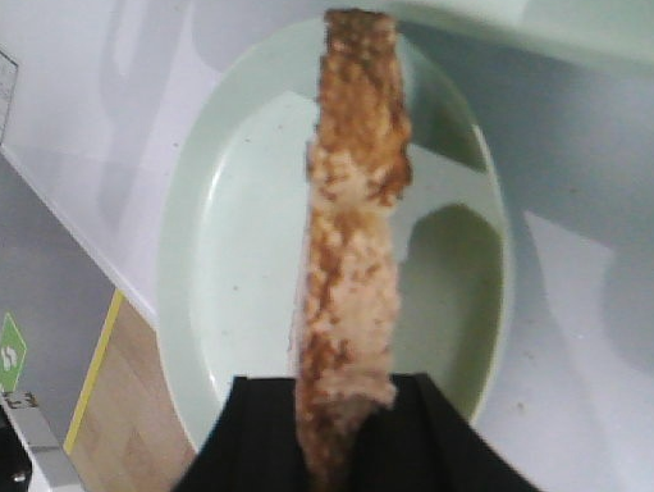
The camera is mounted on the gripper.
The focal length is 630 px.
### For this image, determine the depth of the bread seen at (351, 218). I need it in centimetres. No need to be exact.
10cm

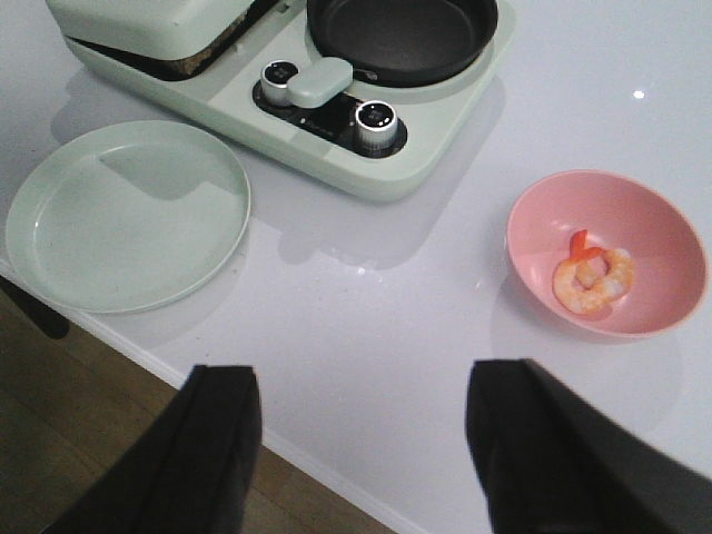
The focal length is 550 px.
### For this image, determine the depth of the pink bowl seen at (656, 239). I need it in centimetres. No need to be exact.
41cm

